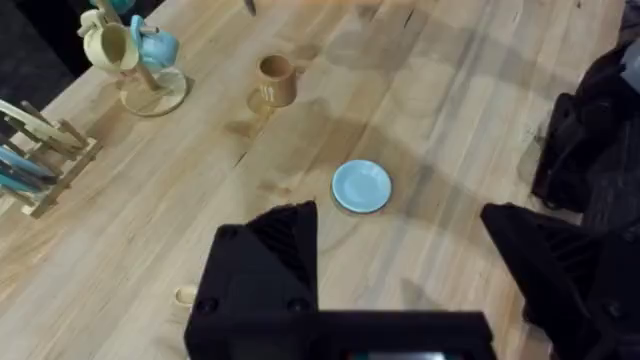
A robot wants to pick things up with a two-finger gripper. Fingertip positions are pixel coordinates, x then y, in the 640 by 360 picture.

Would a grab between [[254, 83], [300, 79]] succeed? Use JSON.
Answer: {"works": true}

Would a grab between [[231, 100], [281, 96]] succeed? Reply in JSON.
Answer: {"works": false, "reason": "finger_hits_object"}

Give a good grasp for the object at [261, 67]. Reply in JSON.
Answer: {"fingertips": [[251, 83], [301, 78]]}

